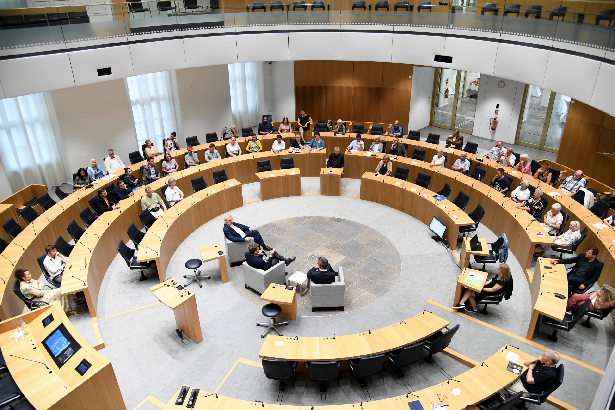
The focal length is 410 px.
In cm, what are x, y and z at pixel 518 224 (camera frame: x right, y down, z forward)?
(447, 42, 863)

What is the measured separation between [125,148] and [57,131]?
2.05m

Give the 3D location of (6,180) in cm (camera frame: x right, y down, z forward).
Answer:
(-820, -66, 1111)

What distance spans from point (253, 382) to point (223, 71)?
13.0 metres

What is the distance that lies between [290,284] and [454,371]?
3303 mm

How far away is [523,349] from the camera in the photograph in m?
6.47

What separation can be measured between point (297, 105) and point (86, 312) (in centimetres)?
1268

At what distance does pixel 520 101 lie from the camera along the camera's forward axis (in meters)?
14.7

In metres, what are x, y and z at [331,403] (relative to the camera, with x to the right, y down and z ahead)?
(0.33, 2.77, 5.70)

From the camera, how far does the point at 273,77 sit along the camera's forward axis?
1772cm

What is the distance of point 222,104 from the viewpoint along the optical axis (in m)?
16.4

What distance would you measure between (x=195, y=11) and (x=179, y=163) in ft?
16.4

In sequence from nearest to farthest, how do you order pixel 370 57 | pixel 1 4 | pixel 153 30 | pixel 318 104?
pixel 1 4 < pixel 153 30 < pixel 370 57 < pixel 318 104

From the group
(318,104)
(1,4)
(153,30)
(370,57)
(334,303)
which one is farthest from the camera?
(318,104)

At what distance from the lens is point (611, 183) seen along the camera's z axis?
1164 cm

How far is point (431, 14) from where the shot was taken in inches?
512

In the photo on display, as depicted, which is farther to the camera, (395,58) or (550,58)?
(395,58)

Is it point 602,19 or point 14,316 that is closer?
point 14,316

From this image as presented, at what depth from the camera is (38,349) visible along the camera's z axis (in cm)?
547

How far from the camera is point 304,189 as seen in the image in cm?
1231

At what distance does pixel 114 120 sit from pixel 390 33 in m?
9.59

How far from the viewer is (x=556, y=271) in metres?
7.16

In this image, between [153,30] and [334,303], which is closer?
[334,303]
